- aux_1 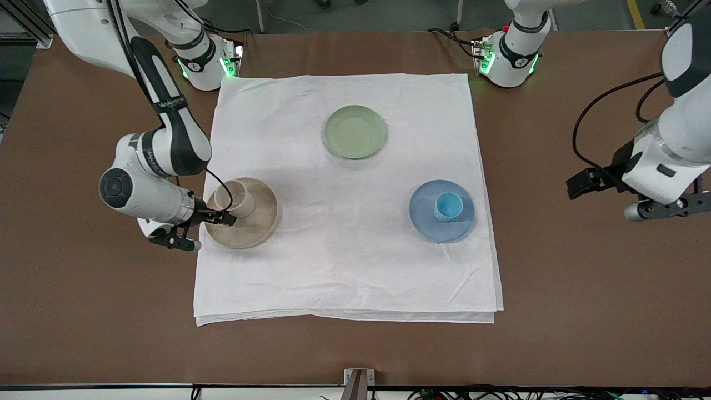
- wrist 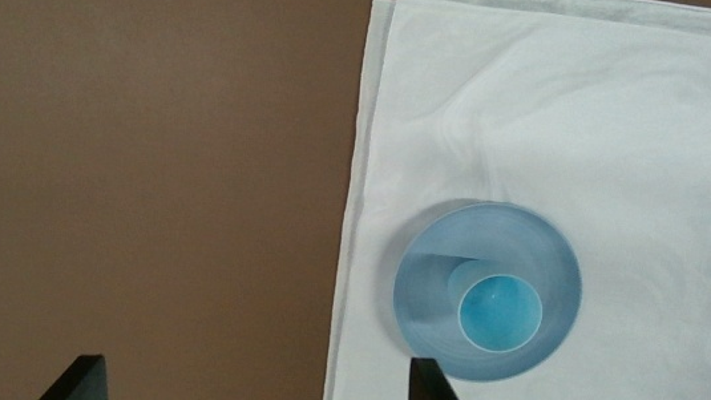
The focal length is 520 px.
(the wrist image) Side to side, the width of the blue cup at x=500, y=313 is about 83 mm.
